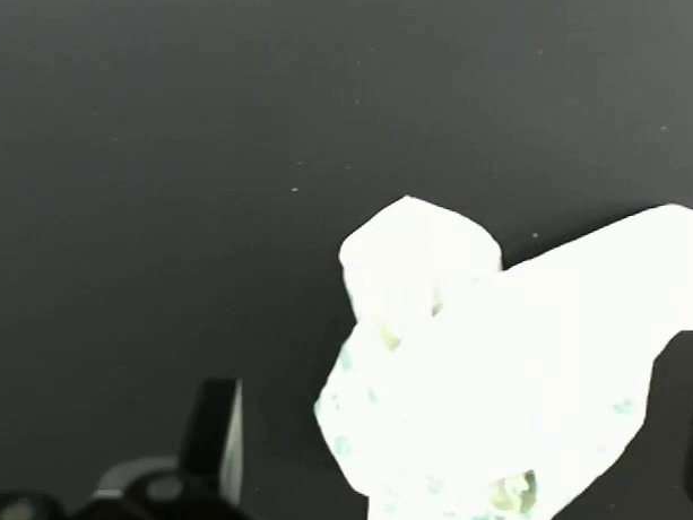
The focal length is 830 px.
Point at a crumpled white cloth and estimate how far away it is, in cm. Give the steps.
Position in the image: (545, 361)
Edges: (360, 228), (622, 454)
Apparent span = √((622 - 360)² + (454 - 228)²) = 346 px
Physical span ≈ 17.0 cm
Distance from the camera = focal length · physical span / apparent span = 830 · 17.0 / 346 = 40.8 cm
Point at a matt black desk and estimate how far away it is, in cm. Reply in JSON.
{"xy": [37, 248], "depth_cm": 43.7}
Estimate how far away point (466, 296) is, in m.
0.402
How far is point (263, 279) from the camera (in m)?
0.432
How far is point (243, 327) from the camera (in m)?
0.442
